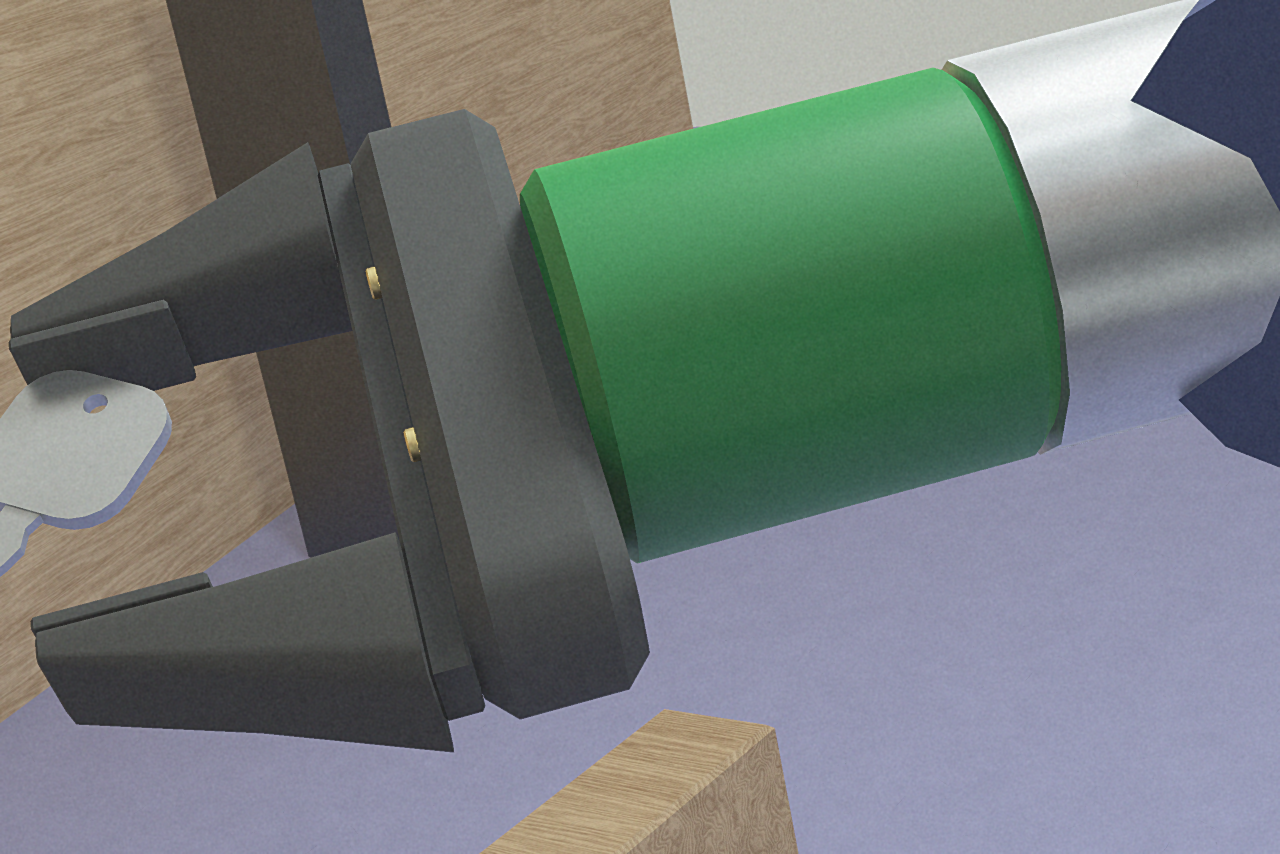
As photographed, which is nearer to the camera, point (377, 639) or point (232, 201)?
point (377, 639)

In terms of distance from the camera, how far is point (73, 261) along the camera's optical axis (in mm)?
3065

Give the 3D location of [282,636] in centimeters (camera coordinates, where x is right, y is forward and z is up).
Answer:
(-4.9, 29.2, -2.9)

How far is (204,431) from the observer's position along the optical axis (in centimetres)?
332.8

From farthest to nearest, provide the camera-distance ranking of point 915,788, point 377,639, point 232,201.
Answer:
point 915,788
point 232,201
point 377,639

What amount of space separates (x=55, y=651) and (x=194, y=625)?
0.065ft

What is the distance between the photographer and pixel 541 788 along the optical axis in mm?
2401

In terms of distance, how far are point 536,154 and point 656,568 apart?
163.2 cm

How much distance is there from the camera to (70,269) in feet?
10.032

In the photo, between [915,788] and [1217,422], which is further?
[915,788]

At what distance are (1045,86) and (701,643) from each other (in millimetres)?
2401

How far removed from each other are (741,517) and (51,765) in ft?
8.379

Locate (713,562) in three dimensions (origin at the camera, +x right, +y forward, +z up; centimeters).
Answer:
(10.1, 294.4, -18.7)

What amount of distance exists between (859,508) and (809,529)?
0.291ft

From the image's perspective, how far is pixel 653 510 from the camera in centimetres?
31.1

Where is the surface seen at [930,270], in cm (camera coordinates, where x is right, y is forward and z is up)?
(4.1, 30.4, 2.2)

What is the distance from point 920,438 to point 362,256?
0.314 ft

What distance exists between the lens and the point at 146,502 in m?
3.190

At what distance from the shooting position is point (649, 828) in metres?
1.355

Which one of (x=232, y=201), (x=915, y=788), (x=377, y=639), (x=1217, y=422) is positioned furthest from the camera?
(x=915, y=788)

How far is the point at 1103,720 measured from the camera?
90.61 inches

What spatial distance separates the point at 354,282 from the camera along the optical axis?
0.341 m
